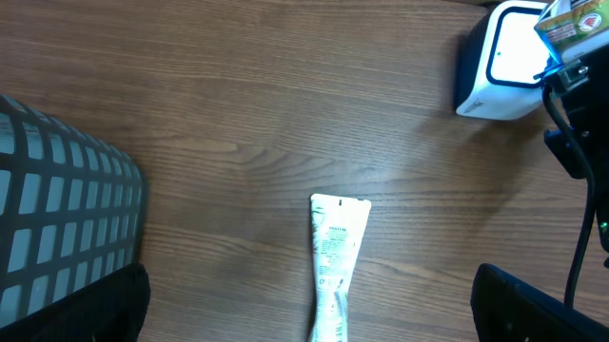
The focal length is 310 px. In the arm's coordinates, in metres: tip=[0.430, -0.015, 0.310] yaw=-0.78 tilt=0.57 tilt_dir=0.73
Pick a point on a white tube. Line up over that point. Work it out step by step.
White tube: pixel (339, 213)
Going straight down, the gripper lands at: (296, 224)
Offset right in the picture ≈ 0.054 m
Offset up in the picture ≈ 0.015 m
Picture right, in the arm's axes = (cos(yaw), sin(yaw)) = (cos(-0.78), sin(-0.78)) = (0.711, -0.703)
Picture up, in the arm's axes = (-sin(yaw), cos(yaw)) = (0.703, 0.711)
Move = offset right · picture right + offset up · picture up = 0.054 · (0.711, -0.703) + 0.015 · (0.703, 0.711) = (0.049, -0.027) m
Goal = tip + move = (0.430, -0.015) + (0.049, -0.027) = (0.479, -0.042) m
Length of the move = √(0.049² + (-0.027)²) = 0.056 m
Lined up before the move (within 0.02 m)? 0.056 ≥ 0.02, so no
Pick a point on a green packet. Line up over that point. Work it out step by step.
Green packet: pixel (563, 29)
Going straight down, the gripper lands at: (296, 224)
Offset right in the picture ≈ 0.211 m
Offset up in the picture ≈ 0.166 m
Picture right, in the arm's axes = (cos(yaw), sin(yaw)) = (cos(-0.78), sin(-0.78)) = (0.711, -0.703)
Picture up, in the arm's axes = (-sin(yaw), cos(yaw)) = (0.703, 0.711)
Move = offset right · picture right + offset up · picture up = 0.211 · (0.711, -0.703) + 0.166 · (0.703, 0.711) = (0.267, -0.030) m
Goal = tip + move = (0.430, -0.015) + (0.267, -0.030) = (0.697, -0.045) m
Length of the move = √(0.267² + (-0.030)²) = 0.269 m
Lined up before the move (within 0.02 m)? 0.269 ≥ 0.02, so no
